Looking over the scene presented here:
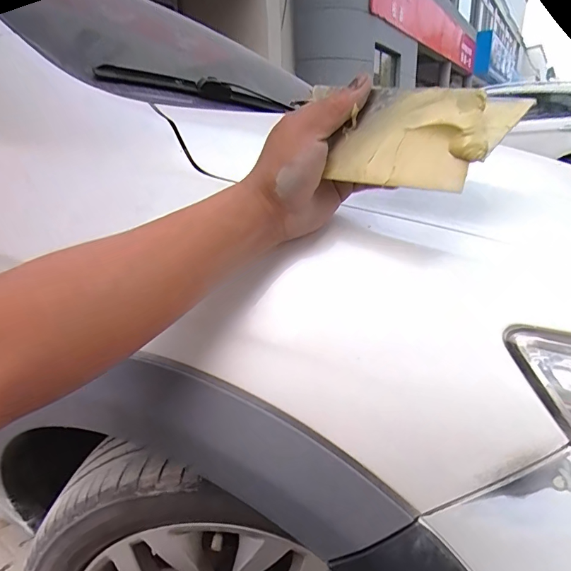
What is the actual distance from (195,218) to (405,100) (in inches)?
7.27

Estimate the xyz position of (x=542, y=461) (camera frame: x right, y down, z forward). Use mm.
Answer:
(199, 136, 312)

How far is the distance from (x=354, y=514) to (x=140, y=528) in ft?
1.02

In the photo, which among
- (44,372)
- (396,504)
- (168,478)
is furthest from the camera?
(168,478)

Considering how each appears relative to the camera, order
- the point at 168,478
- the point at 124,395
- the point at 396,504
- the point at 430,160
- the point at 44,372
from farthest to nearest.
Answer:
the point at 168,478 → the point at 124,395 → the point at 396,504 → the point at 430,160 → the point at 44,372

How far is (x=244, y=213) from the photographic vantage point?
0.33 meters

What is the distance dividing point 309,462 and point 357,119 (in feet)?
0.95

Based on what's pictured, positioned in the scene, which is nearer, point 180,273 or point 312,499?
point 180,273

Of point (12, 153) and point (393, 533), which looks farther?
point (12, 153)

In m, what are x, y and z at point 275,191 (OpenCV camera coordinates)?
(-0.008, -0.074, 0.319)

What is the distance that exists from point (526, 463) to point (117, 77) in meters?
0.69

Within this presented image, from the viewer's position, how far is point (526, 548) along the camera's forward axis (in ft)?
1.09

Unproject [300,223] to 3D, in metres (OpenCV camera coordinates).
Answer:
(0.013, -0.054, 0.350)

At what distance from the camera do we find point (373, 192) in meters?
0.39

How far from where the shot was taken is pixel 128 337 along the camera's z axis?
0.30 metres

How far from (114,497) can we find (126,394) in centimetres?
16.8

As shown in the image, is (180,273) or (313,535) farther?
(313,535)

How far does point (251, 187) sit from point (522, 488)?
323mm

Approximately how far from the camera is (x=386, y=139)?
309 millimetres

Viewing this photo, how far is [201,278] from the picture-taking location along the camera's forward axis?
0.32 m

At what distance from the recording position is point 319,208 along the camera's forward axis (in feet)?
1.17

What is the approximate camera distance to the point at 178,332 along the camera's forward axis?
0.43 m

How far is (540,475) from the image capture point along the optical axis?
31.3 cm
